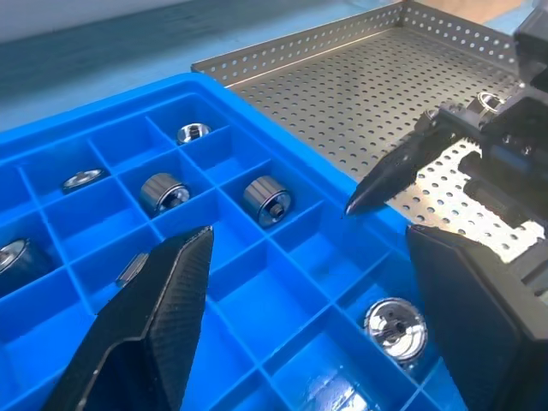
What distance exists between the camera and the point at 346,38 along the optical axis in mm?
499

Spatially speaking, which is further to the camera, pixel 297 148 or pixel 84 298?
pixel 297 148

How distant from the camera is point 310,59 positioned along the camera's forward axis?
1.532ft

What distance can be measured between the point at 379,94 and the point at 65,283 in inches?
14.97

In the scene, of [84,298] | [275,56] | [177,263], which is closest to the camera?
[177,263]

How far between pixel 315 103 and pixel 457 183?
17.9 cm

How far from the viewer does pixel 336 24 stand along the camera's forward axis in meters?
0.471

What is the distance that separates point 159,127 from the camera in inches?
11.77

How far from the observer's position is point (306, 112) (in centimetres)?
37.9

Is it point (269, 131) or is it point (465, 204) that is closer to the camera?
point (269, 131)

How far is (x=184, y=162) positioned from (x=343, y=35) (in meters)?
0.363

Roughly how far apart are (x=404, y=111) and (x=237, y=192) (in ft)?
0.808

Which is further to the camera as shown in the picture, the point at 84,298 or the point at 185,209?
the point at 185,209

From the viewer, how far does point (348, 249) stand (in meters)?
0.233

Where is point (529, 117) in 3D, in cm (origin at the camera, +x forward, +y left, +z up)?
(14.3, -11.0, 3.9)

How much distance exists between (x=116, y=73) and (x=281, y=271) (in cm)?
37.3

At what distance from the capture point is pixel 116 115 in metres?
0.273

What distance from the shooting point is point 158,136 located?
28.2cm

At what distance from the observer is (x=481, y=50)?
48.6 centimetres

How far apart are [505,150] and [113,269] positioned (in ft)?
0.744

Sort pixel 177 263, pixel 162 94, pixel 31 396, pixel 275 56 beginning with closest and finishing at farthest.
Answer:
pixel 177 263 → pixel 31 396 → pixel 162 94 → pixel 275 56

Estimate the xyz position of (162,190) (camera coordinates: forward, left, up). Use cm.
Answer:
(24.3, 8.2, 1.3)

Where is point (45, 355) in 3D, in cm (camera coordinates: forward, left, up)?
(18.5, 13.0, -8.3)
